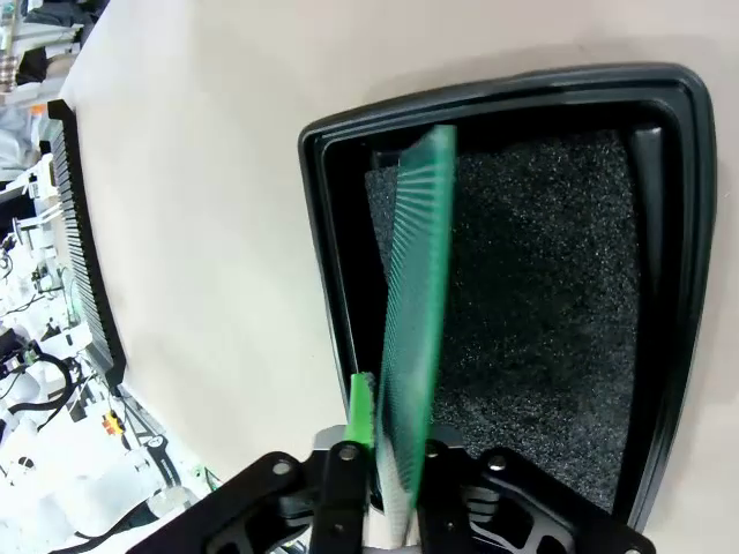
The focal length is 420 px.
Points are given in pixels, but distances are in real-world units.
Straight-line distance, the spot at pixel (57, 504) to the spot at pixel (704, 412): 101.2 cm.
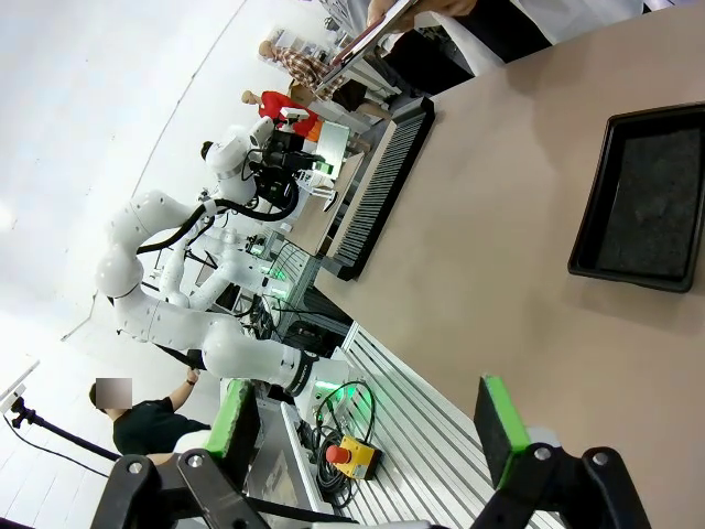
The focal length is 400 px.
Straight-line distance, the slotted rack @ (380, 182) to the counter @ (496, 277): 54.9 cm.
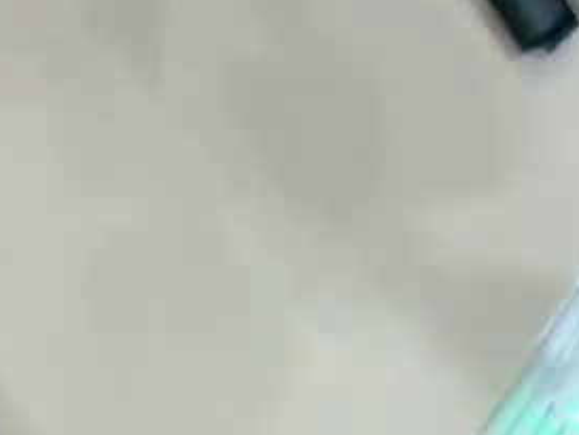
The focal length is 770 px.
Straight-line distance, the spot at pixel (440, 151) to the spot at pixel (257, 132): 16.9 cm.
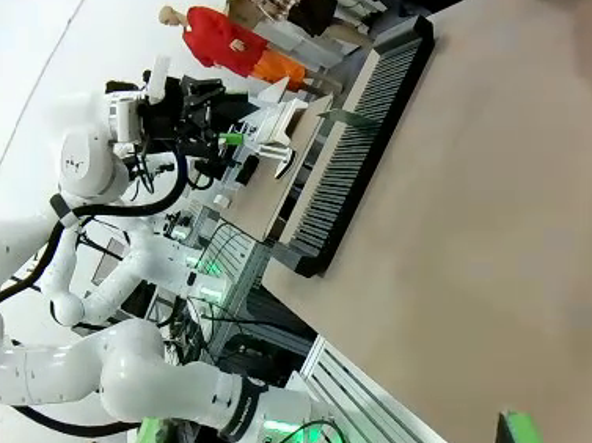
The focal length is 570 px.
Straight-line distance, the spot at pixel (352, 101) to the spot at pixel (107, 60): 403.0 cm.
